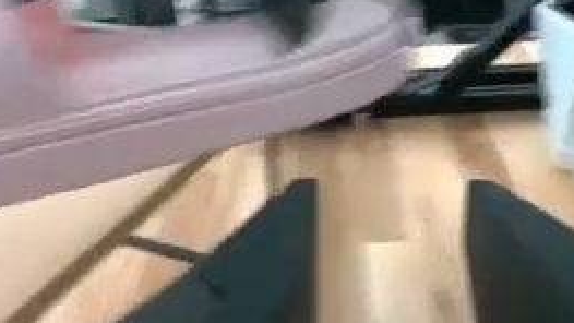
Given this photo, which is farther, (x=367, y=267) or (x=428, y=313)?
(x=367, y=267)

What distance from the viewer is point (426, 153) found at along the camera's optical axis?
659 millimetres

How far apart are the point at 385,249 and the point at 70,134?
0.379 m

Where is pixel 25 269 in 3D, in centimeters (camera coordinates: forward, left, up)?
(32.6, 11.4, -4.7)

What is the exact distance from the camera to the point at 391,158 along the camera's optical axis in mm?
657

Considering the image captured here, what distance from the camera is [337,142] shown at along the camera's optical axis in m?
0.690

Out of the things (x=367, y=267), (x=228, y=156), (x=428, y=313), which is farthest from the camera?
(x=228, y=156)

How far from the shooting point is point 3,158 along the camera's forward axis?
196 millimetres

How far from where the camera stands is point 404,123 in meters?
0.714

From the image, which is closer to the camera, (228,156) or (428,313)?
(428,313)

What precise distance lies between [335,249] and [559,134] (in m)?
0.231

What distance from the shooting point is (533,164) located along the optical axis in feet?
2.046

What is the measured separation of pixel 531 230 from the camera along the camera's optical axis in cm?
8.6

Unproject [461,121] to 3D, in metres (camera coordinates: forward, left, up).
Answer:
(0.708, -0.178, 0.041)

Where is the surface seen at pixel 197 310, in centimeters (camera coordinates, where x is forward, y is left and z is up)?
(6.7, 0.8, -1.4)

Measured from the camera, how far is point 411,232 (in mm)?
559

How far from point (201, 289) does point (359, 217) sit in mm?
517

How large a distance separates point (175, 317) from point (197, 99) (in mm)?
139

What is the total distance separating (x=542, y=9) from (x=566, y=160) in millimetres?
135

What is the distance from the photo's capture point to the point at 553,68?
1.931 ft

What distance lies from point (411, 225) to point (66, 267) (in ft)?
1.015

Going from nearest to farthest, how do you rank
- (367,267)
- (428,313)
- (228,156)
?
(428,313) → (367,267) → (228,156)
